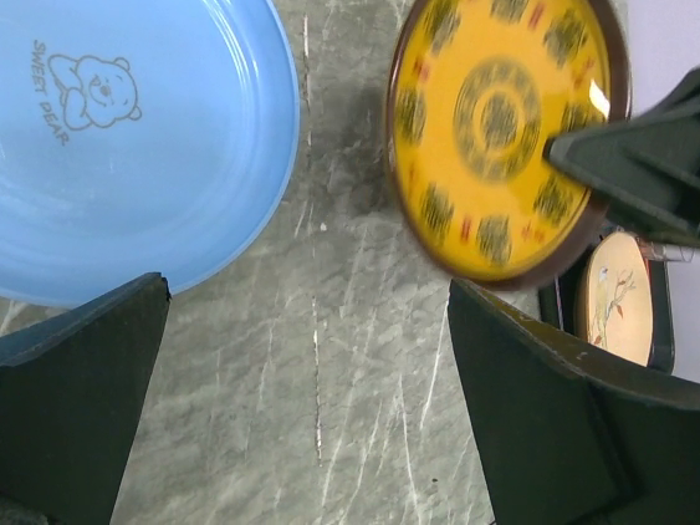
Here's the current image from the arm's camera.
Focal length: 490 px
Would a gripper entering from the right border of the photo reach the yellow patterned plate at [511, 52] sooner than one entering from the left border?
Options: yes | no
yes
Cutting the print down the middle and keeping only the right piece, would you still have most of the blue plate at [113, 82]?
Options: yes | no
no
